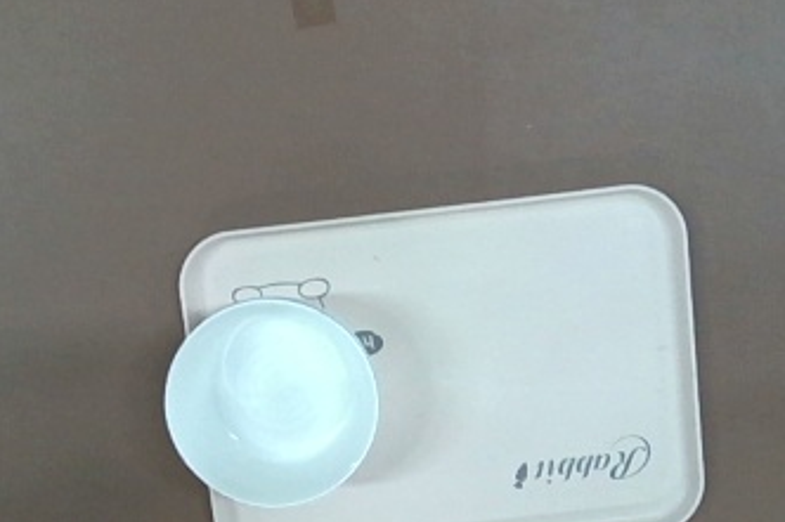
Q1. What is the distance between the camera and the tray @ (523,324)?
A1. 56.2 cm

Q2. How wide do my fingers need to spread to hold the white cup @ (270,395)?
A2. 11.9 cm

